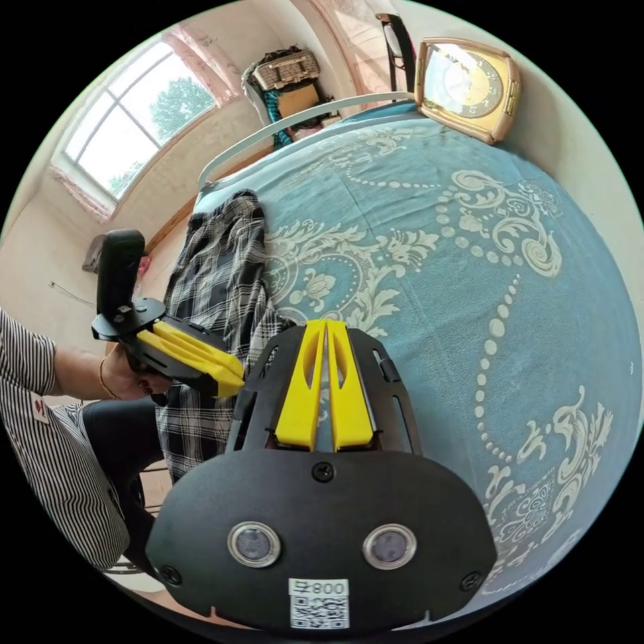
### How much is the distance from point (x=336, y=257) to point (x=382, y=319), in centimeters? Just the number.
9.4

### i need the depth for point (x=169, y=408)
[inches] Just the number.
8.3

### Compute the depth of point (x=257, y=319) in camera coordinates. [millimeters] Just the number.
210

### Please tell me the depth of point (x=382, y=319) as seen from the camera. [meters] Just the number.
0.172

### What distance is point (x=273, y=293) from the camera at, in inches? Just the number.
8.8

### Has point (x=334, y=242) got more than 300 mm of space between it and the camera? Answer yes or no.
no

